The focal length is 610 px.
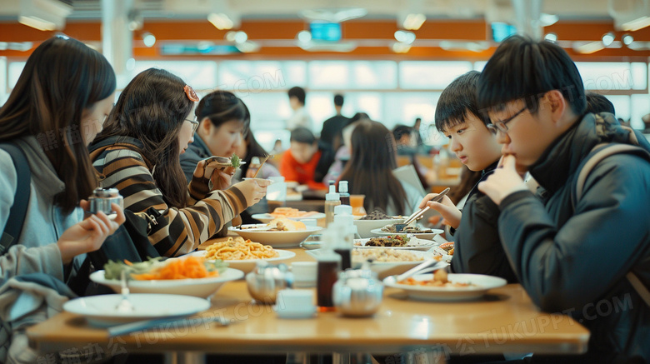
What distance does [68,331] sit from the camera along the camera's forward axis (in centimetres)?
108

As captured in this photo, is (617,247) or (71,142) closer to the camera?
(617,247)

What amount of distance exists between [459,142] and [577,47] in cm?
1326

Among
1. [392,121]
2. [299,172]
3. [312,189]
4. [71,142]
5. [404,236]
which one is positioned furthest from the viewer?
[392,121]

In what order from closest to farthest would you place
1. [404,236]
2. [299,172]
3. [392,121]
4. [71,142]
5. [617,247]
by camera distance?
[617,247]
[71,142]
[404,236]
[299,172]
[392,121]

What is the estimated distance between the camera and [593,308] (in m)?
1.35

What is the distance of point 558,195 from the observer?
1.48m

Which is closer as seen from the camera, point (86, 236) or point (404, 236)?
point (86, 236)

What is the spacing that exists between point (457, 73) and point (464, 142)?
42.5 feet

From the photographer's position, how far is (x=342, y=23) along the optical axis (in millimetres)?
13516

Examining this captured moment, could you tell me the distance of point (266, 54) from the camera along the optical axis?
14.2m

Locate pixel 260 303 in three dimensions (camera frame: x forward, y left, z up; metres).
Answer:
(1.33, 0.14, -0.27)

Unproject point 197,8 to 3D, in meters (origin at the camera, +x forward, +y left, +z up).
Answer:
(11.99, 2.52, 3.43)

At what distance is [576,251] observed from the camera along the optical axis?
1209 millimetres

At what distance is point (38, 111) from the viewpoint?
1677 millimetres

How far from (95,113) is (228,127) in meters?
1.89

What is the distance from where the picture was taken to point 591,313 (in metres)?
1.35

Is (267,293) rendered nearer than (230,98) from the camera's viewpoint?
Yes

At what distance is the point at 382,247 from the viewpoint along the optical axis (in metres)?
1.85

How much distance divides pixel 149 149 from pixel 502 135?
55.7 inches

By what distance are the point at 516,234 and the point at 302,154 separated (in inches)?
223

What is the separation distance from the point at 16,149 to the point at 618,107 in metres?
15.1

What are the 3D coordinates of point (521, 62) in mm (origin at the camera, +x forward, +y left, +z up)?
(1464, -475, 290)
